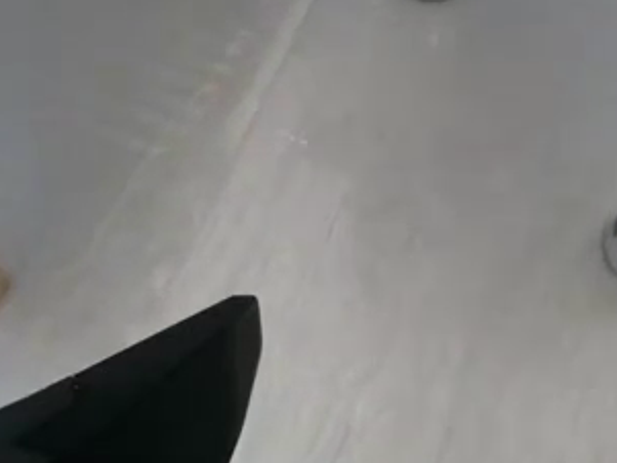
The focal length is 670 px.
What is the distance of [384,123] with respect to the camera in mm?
439

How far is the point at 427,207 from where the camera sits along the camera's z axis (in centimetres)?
41.3

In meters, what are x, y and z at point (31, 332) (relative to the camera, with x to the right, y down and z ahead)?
(-0.135, 0.050, 0.361)

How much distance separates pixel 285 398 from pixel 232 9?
0.270 metres

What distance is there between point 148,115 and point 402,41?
183 mm

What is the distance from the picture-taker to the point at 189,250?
38.7cm

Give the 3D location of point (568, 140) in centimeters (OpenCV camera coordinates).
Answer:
(18.6, -6.5, 44.9)

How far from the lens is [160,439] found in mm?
82

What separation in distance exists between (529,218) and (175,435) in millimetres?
369

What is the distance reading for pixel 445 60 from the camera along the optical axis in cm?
47.0

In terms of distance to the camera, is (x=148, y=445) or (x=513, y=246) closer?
(x=148, y=445)

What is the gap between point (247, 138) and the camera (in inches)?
16.70

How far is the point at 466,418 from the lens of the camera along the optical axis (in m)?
0.356

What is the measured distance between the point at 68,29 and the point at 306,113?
0.519 ft

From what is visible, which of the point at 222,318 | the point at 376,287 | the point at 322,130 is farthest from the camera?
the point at 322,130

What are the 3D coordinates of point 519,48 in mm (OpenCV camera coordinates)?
(161, -141, 484)

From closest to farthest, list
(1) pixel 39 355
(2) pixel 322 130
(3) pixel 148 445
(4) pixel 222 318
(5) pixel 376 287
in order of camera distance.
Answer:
(3) pixel 148 445
(4) pixel 222 318
(1) pixel 39 355
(5) pixel 376 287
(2) pixel 322 130

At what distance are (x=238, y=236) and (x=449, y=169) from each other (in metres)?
0.143

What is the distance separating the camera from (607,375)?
0.373m

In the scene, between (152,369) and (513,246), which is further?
(513,246)

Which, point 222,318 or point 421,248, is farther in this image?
point 421,248

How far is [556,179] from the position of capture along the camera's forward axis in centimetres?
43.2

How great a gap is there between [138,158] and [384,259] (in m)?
0.156
